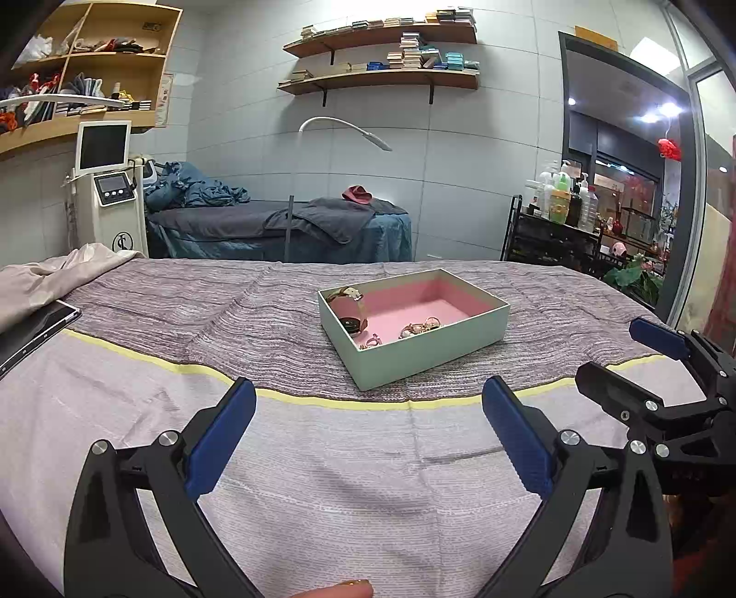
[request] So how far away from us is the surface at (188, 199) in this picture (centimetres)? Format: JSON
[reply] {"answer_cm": 153.7}
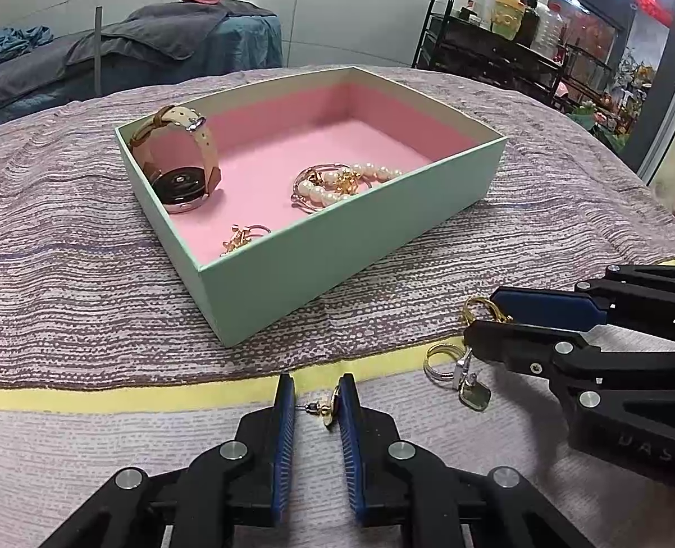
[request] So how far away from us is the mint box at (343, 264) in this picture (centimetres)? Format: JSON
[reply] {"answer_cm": 15.3}
